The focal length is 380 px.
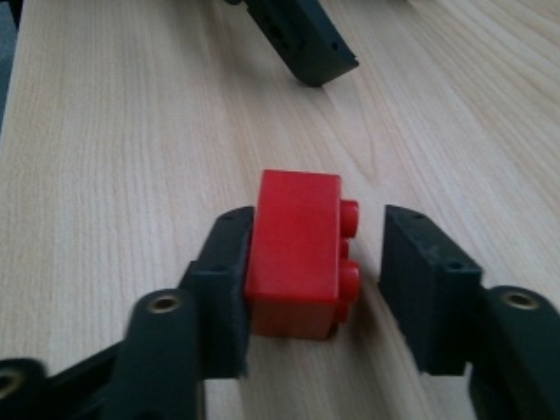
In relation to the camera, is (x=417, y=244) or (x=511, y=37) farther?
(x=511, y=37)

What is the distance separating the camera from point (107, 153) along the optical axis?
13.7 cm

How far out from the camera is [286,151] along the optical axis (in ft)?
0.446

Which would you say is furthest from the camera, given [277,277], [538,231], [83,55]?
[83,55]

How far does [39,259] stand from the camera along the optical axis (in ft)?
0.381

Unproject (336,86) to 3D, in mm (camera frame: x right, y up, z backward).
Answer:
(23, 50, -154)

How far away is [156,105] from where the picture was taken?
0.149 m

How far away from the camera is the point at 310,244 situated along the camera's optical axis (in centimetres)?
7.2

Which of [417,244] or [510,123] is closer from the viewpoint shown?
[417,244]

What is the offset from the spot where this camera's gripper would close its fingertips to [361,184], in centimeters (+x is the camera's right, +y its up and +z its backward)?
(1.6, 1.5, -1.6)

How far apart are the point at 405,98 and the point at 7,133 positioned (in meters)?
0.152

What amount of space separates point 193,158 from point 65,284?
0.184ft

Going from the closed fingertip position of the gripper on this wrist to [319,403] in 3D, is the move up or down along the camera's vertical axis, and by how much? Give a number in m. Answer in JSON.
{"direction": "down", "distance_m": 0.041}

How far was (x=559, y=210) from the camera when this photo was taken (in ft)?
0.395

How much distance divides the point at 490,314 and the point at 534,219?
75 millimetres

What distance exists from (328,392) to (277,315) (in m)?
0.035

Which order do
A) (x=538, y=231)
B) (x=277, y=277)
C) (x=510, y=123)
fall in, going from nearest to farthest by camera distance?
(x=277, y=277) < (x=538, y=231) < (x=510, y=123)

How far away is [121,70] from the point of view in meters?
0.160

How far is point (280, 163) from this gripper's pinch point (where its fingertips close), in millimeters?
33

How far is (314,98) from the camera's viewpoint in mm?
150

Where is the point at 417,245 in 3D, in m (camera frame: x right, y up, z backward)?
(0.027, -0.007, -0.074)

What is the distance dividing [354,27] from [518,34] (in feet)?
0.245

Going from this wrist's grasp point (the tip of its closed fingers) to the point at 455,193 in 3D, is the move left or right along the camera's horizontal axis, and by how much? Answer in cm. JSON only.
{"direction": "right", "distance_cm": 4.7}

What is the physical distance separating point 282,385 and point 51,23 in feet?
0.620

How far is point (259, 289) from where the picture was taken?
67mm

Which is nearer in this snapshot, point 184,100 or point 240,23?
point 184,100

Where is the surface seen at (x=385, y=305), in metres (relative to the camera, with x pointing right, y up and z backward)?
(0.030, -0.027, -0.106)
